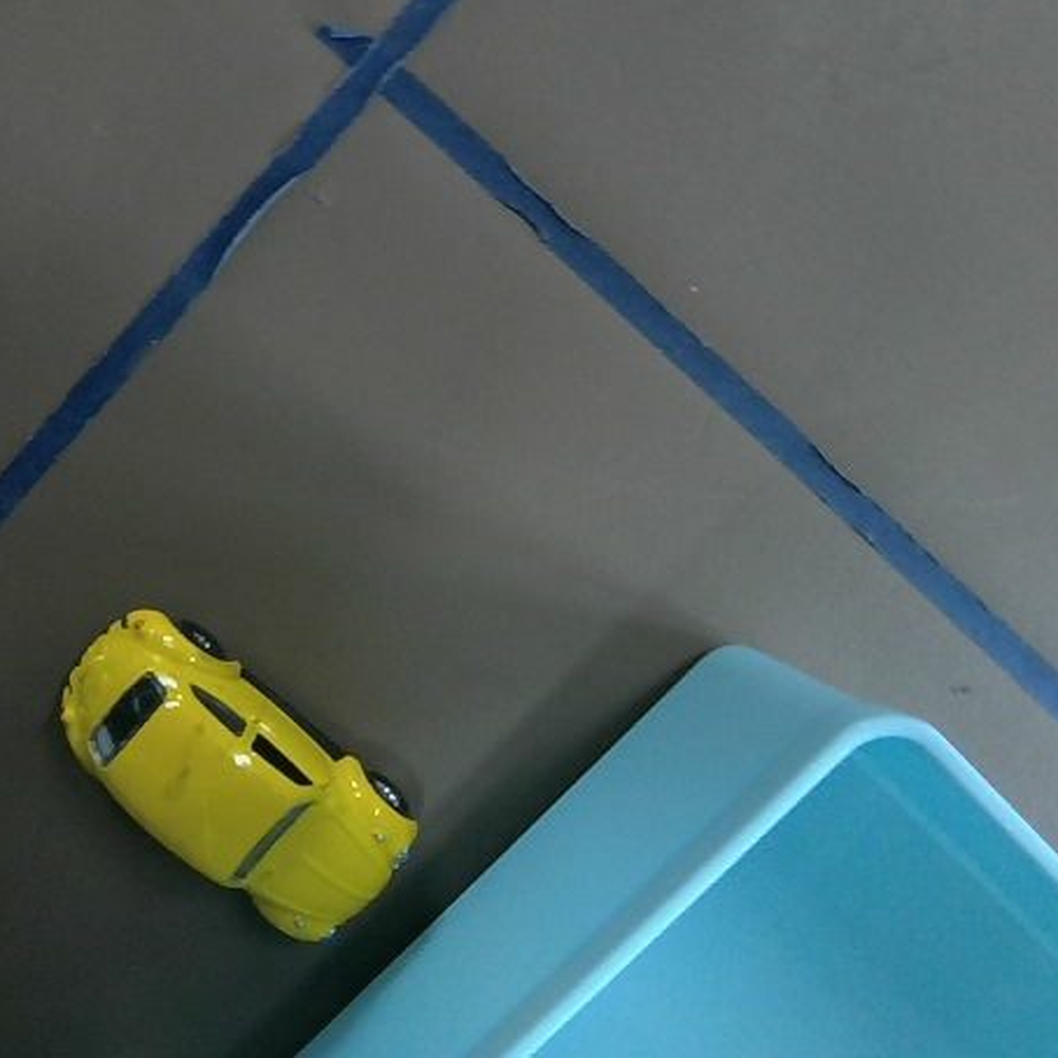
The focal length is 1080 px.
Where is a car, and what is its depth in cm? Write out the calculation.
Pixel: (201, 753)
Edge pixels: (84, 653), (376, 895)
Size in pixels = √((376 - 84)² + (895 - 653)²) = 379 px
Actual size ≈ 10.4 cm
Depth = focal length × actual size / size in pixels = 1080 × 10.4 / 379 = 29.6 cm
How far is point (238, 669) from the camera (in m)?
0.302
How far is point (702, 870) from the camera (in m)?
0.206
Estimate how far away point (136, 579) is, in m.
0.311
